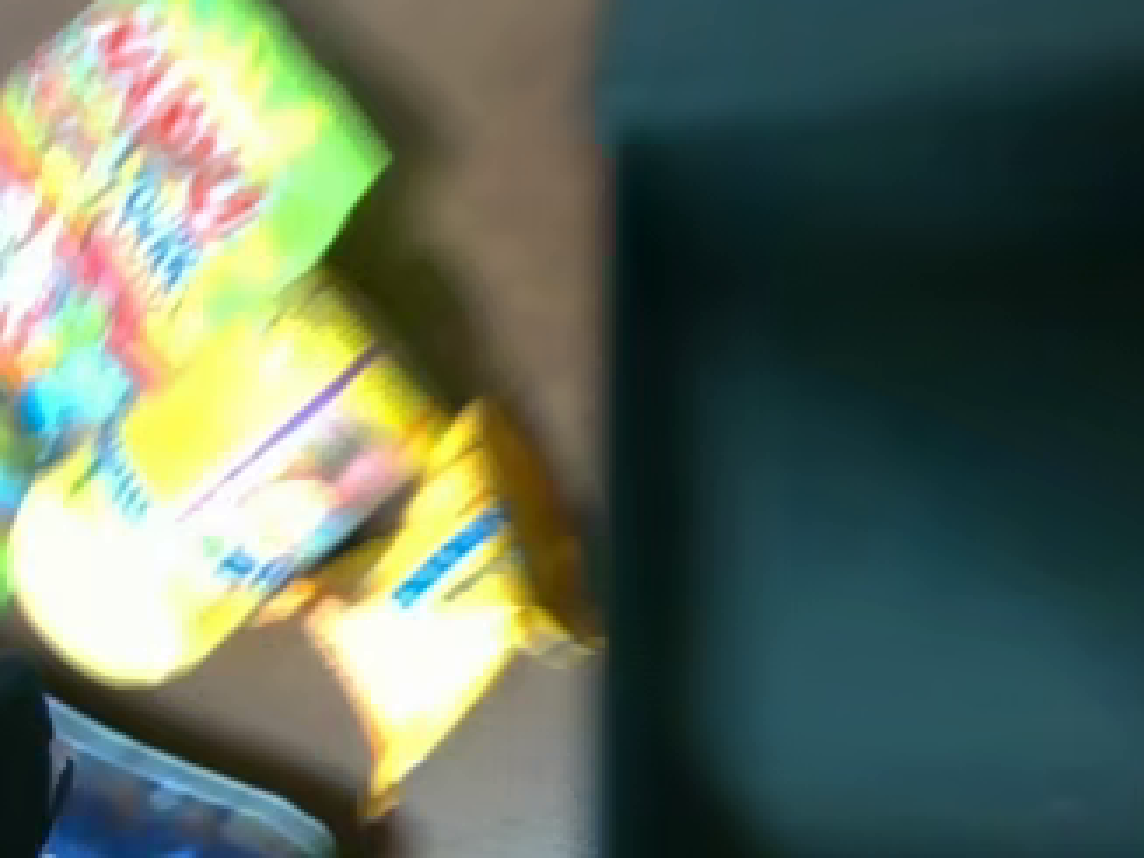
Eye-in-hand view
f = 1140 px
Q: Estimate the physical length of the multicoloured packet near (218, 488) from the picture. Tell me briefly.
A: 99 millimetres, roughly.
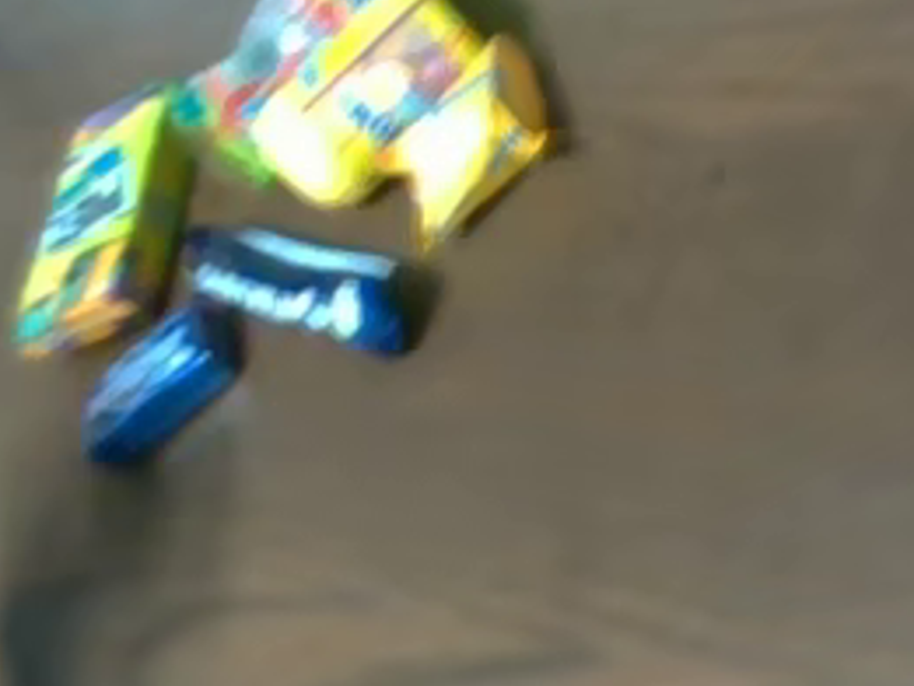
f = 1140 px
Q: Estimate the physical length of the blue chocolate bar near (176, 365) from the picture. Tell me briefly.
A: 83 millimetres, roughly.
